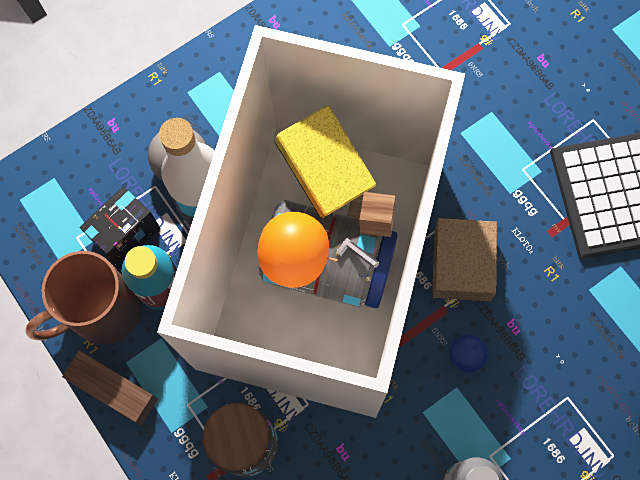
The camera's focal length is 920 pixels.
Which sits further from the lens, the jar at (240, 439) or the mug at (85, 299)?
That would be the mug.

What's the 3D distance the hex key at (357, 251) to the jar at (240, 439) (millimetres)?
Close to 211 millimetres.

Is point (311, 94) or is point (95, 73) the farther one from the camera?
It's point (95, 73).

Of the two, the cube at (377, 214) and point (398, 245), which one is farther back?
The more distant is point (398, 245).

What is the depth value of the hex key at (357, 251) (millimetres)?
I'd estimate 894 millimetres.

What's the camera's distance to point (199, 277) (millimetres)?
It's roughly 843 millimetres from the lens.

